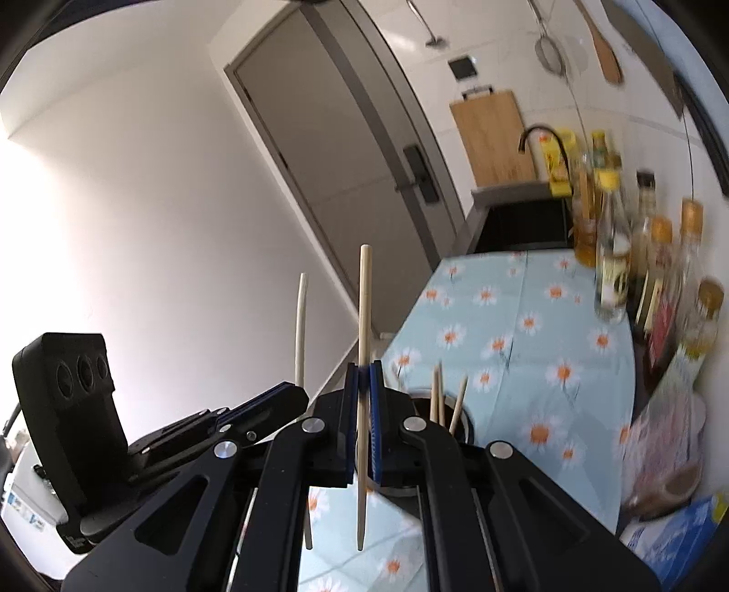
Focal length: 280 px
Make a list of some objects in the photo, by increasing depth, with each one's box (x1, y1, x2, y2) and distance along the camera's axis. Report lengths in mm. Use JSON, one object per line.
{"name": "yellow package", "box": [539, 129, 577, 197], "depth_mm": 745}
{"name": "wooden cutting board", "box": [450, 90, 538, 187], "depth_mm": 808}
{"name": "gray door", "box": [231, 2, 455, 332], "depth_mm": 1121}

